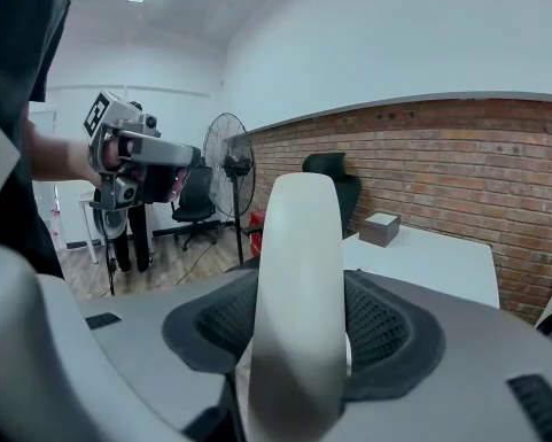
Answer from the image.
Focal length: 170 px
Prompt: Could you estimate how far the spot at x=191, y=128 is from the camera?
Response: 236.3 cm or so.

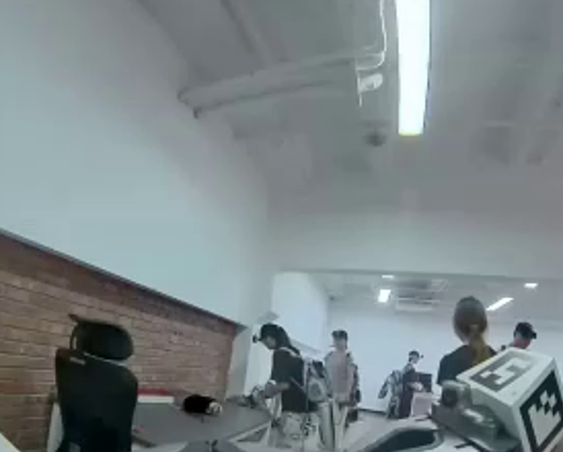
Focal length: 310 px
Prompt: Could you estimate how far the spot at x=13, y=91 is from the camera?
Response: 95.7 cm or so.

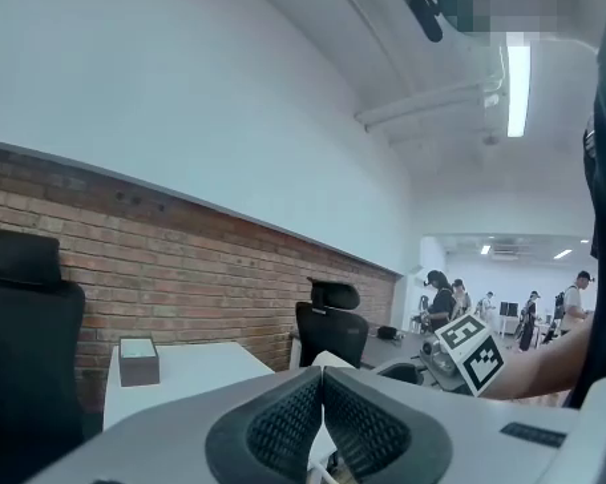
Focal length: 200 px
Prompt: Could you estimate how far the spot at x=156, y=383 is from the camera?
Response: 48.2 cm or so.

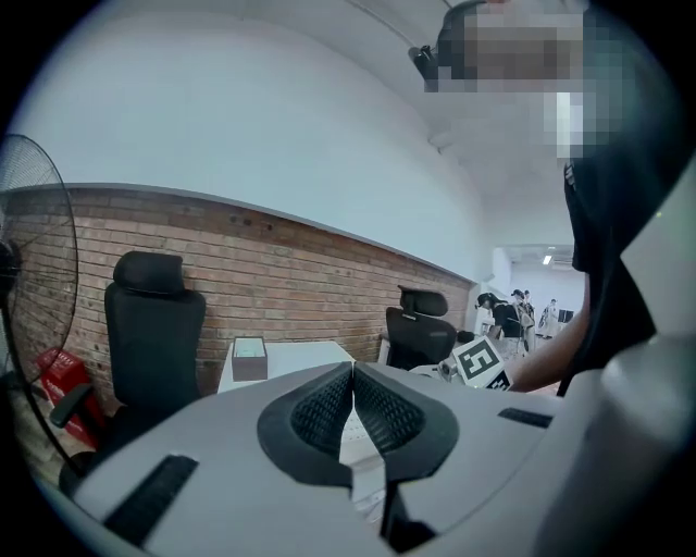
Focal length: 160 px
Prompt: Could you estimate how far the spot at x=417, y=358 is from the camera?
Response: 93.6 cm or so.

